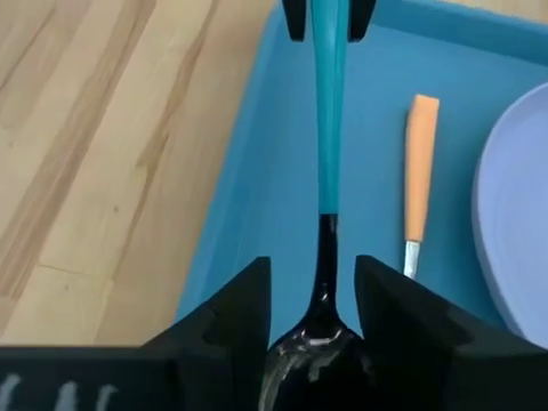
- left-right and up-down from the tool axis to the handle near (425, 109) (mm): 90 right / 30 up
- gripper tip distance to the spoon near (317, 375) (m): 0.028
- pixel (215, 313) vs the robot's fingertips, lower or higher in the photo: lower
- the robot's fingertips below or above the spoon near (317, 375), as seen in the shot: above
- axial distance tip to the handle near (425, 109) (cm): 16.0
